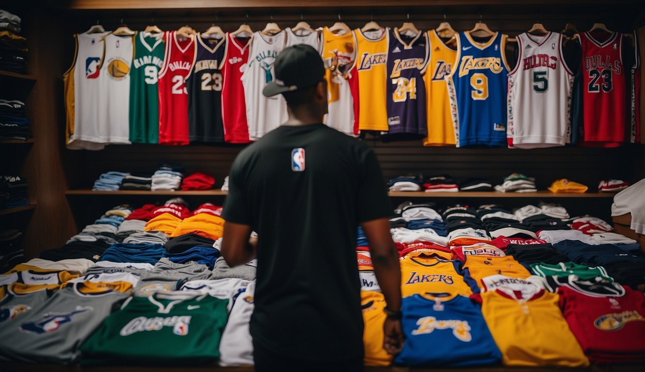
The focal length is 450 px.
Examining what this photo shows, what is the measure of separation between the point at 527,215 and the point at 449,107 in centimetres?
114

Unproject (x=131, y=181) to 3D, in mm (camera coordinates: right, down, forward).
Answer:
(-1762, -38, 4164)

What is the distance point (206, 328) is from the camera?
7.30 ft

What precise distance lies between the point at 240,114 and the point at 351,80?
1.03 meters

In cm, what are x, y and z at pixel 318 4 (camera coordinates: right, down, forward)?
(-3, -155, 384)

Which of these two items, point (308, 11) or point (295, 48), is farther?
point (308, 11)

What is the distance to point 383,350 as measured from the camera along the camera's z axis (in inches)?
83.8

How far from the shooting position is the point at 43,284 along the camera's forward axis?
2.73m

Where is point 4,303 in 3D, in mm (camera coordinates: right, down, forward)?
(-1743, 644, 2467)

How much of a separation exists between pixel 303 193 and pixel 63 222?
3598mm

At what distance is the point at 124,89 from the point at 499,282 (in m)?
3.47

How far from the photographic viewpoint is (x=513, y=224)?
145 inches

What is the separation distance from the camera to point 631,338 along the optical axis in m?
2.14

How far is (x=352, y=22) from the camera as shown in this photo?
427 centimetres

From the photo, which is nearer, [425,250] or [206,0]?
[425,250]

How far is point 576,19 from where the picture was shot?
420 centimetres

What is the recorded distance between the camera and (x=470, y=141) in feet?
12.6

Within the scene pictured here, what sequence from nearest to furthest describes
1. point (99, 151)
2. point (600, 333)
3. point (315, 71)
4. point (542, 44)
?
1. point (315, 71)
2. point (600, 333)
3. point (542, 44)
4. point (99, 151)

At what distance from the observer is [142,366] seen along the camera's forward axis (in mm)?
2102

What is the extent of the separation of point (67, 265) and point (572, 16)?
15.4ft

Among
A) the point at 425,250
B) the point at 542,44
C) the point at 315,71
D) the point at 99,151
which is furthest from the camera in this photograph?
the point at 99,151

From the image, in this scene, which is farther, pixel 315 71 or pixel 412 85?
pixel 412 85

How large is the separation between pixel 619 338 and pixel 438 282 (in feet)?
2.95
